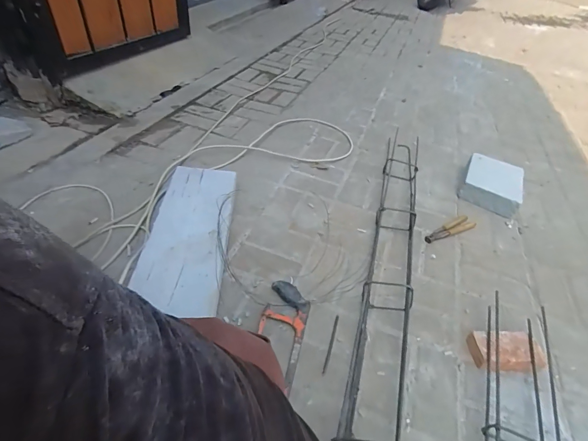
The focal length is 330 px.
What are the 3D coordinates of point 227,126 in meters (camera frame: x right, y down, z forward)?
(-0.296, -0.421, 1.479)

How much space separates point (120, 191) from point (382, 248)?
0.883 metres

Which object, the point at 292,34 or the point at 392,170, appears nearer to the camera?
the point at 392,170

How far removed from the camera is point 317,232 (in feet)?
3.456

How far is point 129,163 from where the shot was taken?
3.975 ft

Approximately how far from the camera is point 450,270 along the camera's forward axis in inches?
39.04

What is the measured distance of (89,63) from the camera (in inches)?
60.65

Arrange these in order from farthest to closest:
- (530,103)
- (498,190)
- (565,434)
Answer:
(530,103)
(498,190)
(565,434)

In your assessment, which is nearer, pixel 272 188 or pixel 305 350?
pixel 305 350

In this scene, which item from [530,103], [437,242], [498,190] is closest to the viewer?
[437,242]

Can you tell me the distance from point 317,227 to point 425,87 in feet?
4.889

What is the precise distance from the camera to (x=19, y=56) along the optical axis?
1293 mm

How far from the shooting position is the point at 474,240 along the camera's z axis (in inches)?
42.77

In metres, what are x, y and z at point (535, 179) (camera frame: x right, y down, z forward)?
(1.014, -0.170, 1.393)

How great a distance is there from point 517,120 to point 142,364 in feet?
7.246

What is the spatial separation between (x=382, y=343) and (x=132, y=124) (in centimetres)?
127.2

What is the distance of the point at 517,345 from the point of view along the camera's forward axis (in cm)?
77.5

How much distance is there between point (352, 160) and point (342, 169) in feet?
0.252

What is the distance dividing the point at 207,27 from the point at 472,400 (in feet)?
7.873

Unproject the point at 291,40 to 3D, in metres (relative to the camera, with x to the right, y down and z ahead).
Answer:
(-0.022, -1.357, 2.502)

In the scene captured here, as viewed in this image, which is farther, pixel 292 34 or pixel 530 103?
pixel 292 34

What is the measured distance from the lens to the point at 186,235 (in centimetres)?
87.1

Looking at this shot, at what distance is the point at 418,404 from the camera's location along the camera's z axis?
0.711 metres
